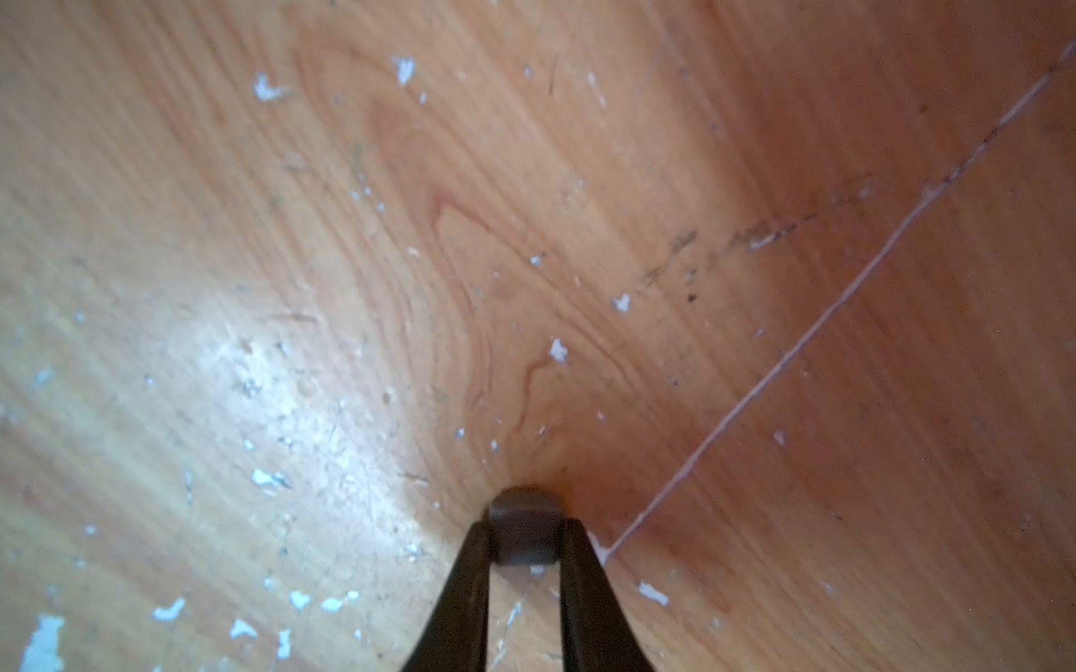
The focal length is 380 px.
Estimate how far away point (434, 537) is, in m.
0.10
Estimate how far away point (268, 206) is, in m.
0.08
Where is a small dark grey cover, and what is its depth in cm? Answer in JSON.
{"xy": [524, 512], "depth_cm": 9.2}
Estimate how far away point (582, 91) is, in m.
0.08
